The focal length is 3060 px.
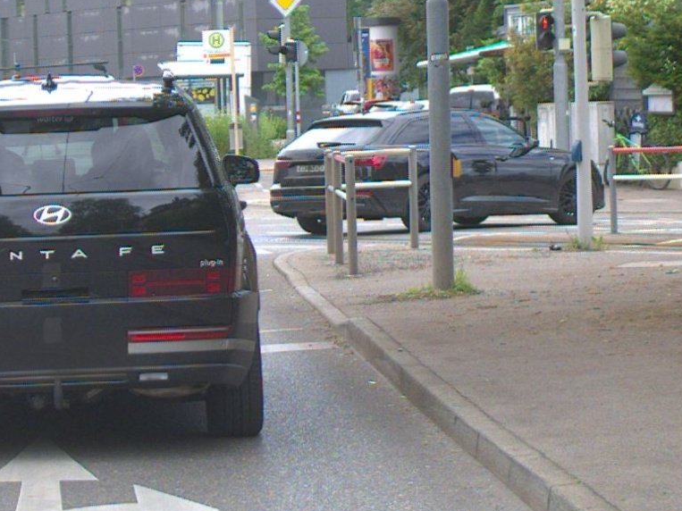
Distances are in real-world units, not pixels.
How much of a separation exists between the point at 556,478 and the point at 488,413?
223cm

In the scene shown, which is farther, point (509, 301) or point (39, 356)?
point (509, 301)

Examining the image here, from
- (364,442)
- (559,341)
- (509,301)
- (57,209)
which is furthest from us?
(509,301)

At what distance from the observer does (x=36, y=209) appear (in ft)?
42.6

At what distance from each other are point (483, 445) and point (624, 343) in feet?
10.0

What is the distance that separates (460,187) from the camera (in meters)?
36.0

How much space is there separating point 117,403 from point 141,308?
27.6 inches

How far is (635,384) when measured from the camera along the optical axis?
14.9 metres

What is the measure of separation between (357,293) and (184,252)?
9957 mm

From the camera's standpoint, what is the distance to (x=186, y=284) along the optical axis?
1309 cm

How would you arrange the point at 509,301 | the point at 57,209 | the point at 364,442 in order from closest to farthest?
1. the point at 57,209
2. the point at 364,442
3. the point at 509,301

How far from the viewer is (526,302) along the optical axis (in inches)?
811

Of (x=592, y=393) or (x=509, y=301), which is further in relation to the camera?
(x=509, y=301)

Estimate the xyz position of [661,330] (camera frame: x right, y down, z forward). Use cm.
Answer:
(178, 42, 1721)

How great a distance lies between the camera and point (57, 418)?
13.2 m

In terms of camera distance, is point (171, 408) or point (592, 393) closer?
point (171, 408)

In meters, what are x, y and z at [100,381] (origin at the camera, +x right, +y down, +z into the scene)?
(-1.03, 0.54, 13.11)

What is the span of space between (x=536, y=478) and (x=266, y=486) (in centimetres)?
125

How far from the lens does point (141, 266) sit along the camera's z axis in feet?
43.0

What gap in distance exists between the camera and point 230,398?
13.5 metres

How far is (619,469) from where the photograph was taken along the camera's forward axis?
12.0 metres

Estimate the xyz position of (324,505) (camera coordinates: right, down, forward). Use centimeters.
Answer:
(-7, 100, 1245)

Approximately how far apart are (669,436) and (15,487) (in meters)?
2.75
